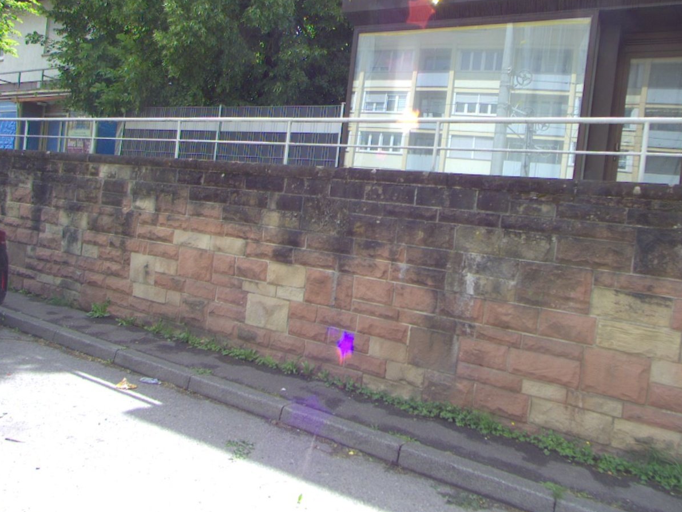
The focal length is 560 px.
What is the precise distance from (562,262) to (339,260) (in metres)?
1.87

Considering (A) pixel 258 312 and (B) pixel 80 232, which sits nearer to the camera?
(A) pixel 258 312

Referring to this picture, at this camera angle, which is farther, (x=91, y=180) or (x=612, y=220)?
(x=91, y=180)

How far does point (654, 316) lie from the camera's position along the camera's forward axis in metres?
3.69

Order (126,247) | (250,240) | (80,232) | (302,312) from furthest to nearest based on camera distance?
1. (80,232)
2. (126,247)
3. (250,240)
4. (302,312)

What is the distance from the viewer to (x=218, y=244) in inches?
227

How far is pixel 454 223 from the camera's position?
439 centimetres

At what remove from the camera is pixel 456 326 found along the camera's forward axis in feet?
14.4

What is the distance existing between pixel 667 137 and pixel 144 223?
21.4 feet

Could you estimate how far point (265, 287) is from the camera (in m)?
5.47

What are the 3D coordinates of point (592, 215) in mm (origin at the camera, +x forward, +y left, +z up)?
(3851, -1736, 271)

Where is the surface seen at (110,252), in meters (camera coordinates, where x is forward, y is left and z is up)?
(6.70, 2.71, 0.04)

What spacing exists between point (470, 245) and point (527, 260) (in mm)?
452

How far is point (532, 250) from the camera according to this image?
410cm

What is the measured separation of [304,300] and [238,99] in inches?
228

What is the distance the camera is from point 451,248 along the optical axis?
4434mm

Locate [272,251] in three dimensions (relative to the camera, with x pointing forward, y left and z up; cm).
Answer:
(538, 65, 4)

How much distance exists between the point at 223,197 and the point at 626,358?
385cm

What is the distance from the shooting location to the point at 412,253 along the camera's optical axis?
4.61m

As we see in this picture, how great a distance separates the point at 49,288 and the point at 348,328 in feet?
14.8

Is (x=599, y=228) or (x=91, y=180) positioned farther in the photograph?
(x=91, y=180)

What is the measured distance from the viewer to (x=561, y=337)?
3.99m

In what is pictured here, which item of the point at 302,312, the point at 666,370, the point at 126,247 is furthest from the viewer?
the point at 126,247
